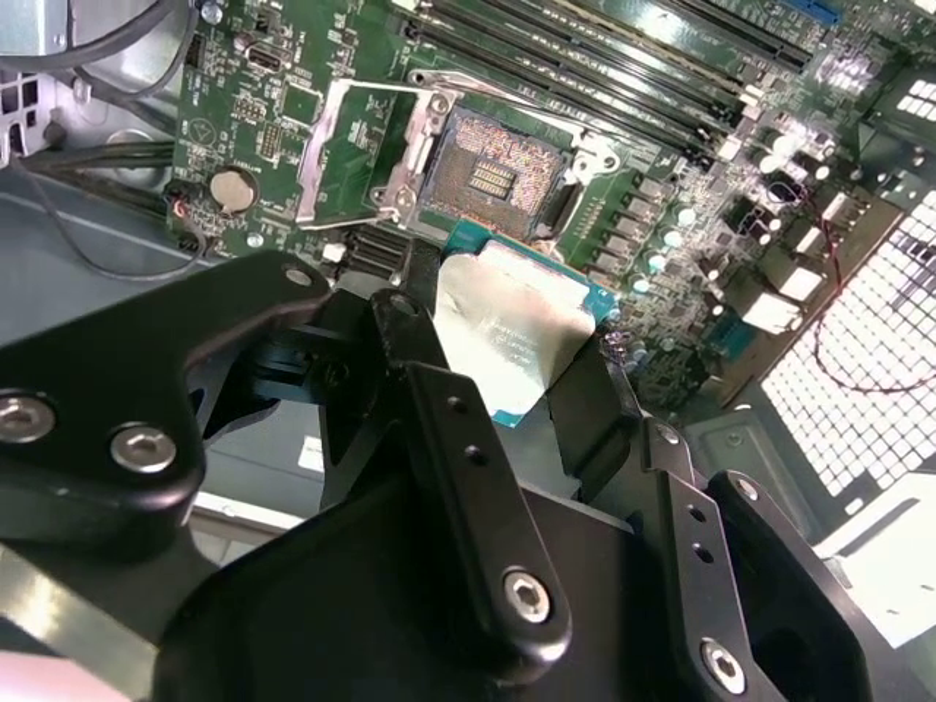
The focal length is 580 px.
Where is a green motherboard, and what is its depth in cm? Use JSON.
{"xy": [606, 132], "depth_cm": 23.4}
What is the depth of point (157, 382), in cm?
6.9
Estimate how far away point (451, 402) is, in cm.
8.6
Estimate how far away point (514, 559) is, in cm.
6.5
